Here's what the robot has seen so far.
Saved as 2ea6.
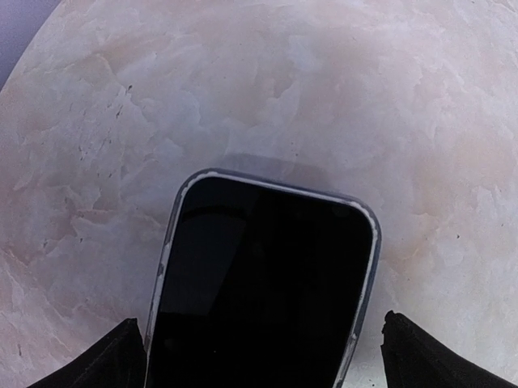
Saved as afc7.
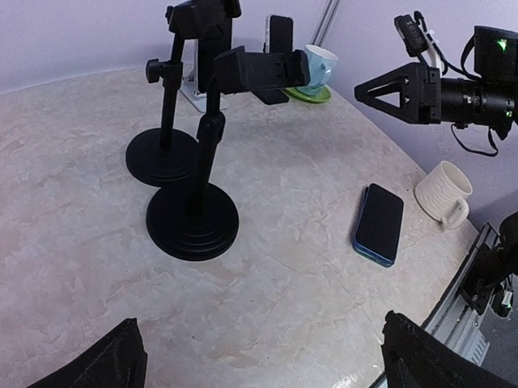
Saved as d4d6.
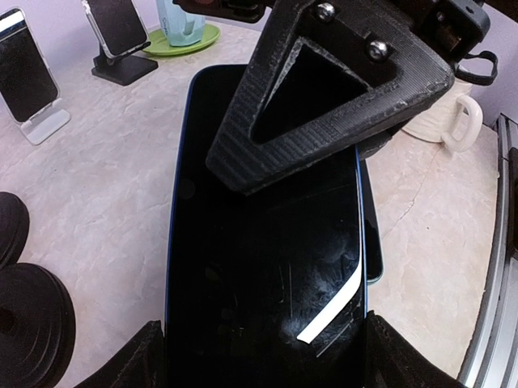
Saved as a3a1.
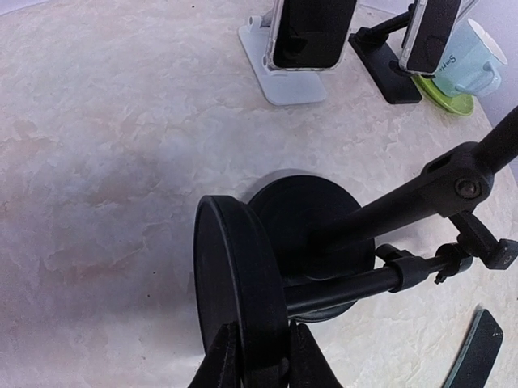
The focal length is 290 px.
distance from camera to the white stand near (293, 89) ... 10.2 inches
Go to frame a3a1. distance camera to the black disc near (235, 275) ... 3.3 inches
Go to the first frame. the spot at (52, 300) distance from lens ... 4.6 inches
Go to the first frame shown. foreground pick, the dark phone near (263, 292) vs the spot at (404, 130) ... the dark phone near (263, 292)
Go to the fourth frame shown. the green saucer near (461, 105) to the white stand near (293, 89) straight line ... 11.5 inches
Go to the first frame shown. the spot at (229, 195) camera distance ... 4.1 inches
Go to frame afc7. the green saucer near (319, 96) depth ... 26.3 inches
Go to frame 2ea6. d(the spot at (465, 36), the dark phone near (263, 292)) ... 7.8 inches
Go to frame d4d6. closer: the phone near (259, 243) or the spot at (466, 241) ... the phone near (259, 243)
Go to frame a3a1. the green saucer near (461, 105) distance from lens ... 13.7 inches
